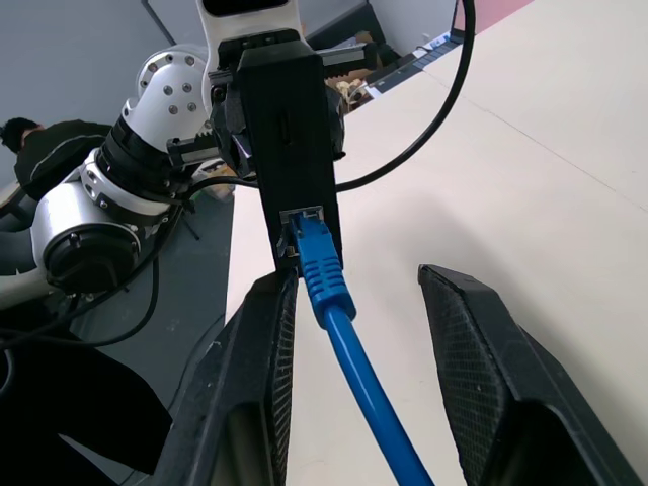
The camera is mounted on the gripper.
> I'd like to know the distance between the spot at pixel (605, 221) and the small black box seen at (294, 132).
about 0.297 m
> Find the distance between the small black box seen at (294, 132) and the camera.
about 0.112 m
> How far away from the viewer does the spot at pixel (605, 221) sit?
about 0.303 m
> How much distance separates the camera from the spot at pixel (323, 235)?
about 0.110 m
